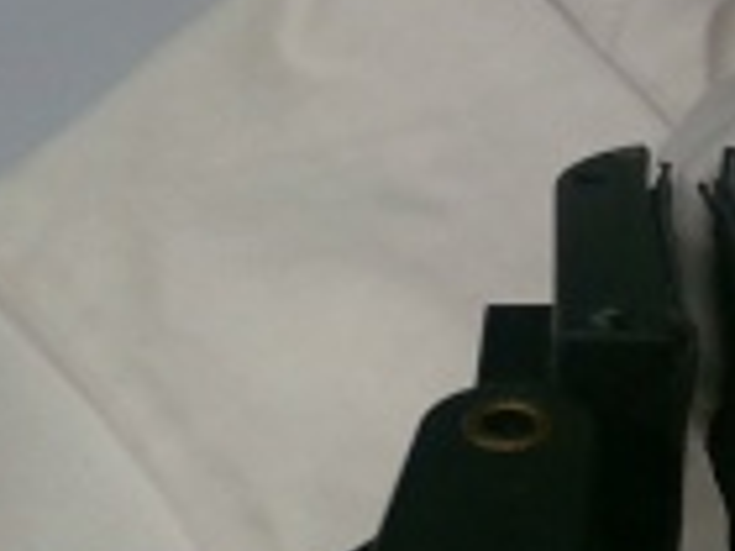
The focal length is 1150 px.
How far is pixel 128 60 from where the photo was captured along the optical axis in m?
0.260

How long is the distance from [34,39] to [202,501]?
12.8cm

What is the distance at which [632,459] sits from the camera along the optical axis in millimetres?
77

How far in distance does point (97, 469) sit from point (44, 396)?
1.9cm

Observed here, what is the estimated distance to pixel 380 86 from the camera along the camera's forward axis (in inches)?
8.83

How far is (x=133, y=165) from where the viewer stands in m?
0.227

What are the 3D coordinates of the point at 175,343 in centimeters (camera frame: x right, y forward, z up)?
(-3.2, 20.8, -1.1)

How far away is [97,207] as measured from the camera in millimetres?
224

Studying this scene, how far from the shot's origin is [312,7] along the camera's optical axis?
0.777ft

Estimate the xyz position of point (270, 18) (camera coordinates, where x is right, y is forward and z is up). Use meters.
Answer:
(-0.019, 0.239, 0.053)

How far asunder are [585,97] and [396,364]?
0.061 m

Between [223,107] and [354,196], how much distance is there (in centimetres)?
3.5

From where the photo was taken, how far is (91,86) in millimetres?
259

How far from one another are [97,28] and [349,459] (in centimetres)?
12.9

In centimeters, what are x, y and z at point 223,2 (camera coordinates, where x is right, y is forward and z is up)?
(-2.9, 24.2, 5.7)

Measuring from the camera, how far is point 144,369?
0.207 meters

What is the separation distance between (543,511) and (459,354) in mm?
128

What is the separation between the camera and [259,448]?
7.66 inches
